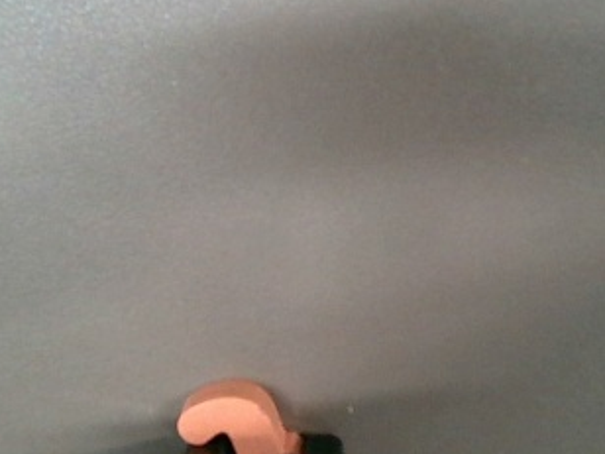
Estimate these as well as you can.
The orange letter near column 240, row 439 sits 0.149 metres from the camera.
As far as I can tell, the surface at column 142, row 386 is 0.156 metres from the camera.
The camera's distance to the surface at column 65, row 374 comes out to 0.156 metres.
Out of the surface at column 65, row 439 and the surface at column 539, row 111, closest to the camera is the surface at column 539, row 111.
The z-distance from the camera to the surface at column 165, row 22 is 0.135 metres.
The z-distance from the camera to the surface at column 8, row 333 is 0.154 metres.
